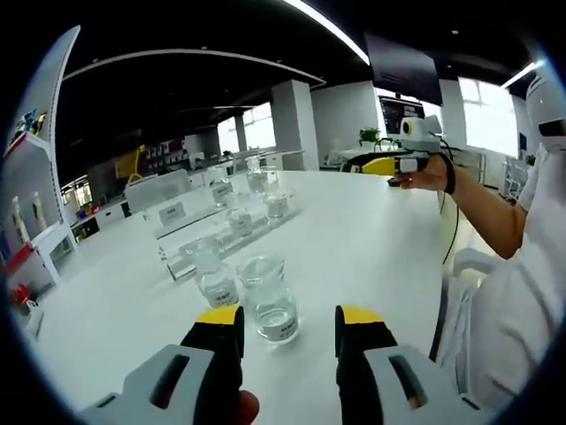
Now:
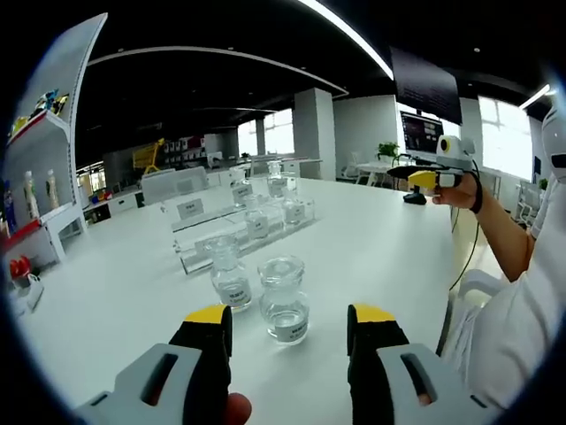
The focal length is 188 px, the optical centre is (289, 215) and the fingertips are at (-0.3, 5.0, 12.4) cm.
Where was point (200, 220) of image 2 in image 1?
[182, 224]
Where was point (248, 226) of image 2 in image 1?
[232, 225]
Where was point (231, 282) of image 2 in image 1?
[217, 284]
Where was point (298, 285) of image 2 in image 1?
[282, 282]
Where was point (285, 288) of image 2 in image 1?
[268, 286]
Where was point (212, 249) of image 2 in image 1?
[193, 253]
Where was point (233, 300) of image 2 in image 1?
[221, 303]
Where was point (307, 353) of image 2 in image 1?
[300, 351]
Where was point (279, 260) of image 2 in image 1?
[259, 258]
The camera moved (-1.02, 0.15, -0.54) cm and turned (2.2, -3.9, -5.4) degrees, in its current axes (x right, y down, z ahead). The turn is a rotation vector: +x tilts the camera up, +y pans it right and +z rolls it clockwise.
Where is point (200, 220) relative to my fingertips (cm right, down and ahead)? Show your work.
Match in image 1: (182, 224)
Lens distortion: too large to triangulate
Depth by eye: about 32.8 cm
Right of the camera: about -17.0 cm
Down from the camera: about 1.0 cm
Offset = (right, down, depth) - fingertips = (-17.0, 1.0, 32.8) - (-0.3, 5.0, 12.4) = (-16.7, -4.0, 20.4) cm
Between the fingers? no
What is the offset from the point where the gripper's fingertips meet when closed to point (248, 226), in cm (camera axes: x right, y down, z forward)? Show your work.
Match in image 1: (232, 225)
Lens distortion: small
Corrected for the turn = (232, 225) rotated by (-2.2, 3.9, 5.4) degrees = (245, 227)
Shift in x = 245 - 248 = -3 px, too small to triangulate
Depth by eye: about 36.1 cm
Right of the camera = (x - centre x) * depth / focal length = (248 - 289) * 36.1 / 188 = -7.9 cm
Down from the camera = (y - centre y) * depth / focal length = (226 - 215) * 36.1 / 188 = 2.1 cm
Offset = (right, down, depth) - fingertips = (-7.9, 2.1, 36.1) - (-0.3, 5.0, 12.4) = (-7.6, -2.9, 23.7) cm
Between the fingers? no
